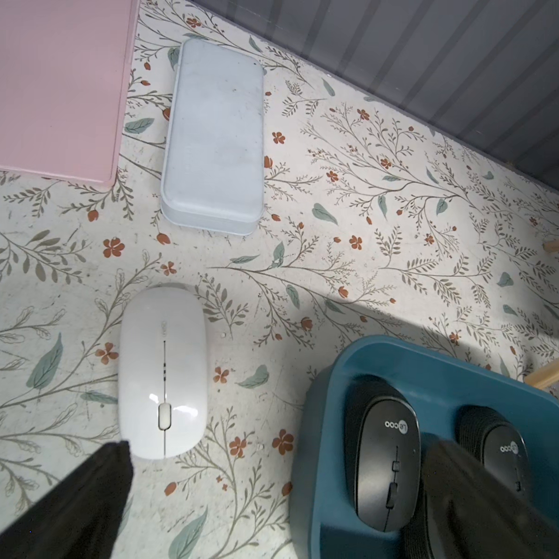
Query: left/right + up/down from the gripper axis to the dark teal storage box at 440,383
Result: 0.144 m right / 0.111 m down
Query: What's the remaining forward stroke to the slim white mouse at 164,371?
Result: approx. 0.096 m
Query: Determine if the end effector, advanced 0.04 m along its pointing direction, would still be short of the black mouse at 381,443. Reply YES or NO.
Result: YES
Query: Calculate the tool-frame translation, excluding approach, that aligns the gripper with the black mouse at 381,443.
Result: 0.081 m right / 0.123 m down
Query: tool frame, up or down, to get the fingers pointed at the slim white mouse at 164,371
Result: down
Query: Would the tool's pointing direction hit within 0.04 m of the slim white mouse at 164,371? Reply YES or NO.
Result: NO
